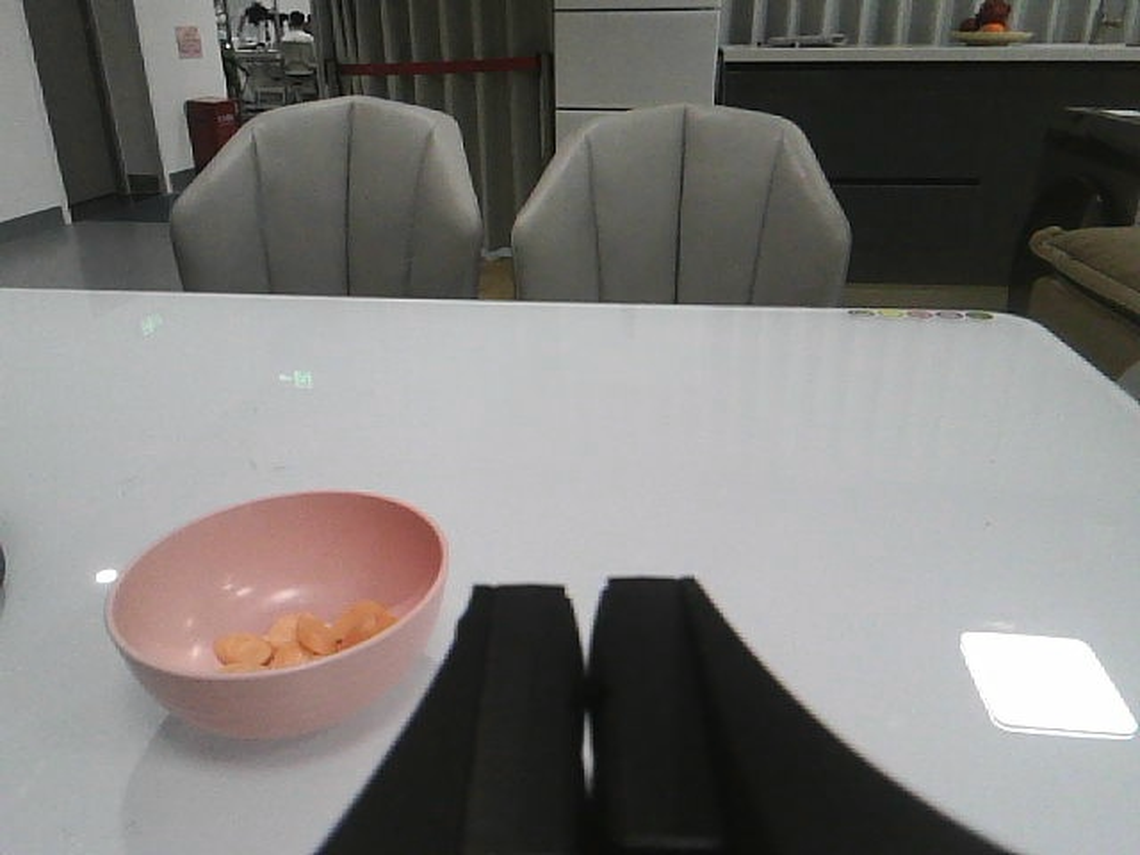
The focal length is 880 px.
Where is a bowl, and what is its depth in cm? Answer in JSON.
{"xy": [255, 561], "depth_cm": 40.6}
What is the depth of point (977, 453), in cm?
60.2
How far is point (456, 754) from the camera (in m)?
0.081
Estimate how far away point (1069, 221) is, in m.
1.853
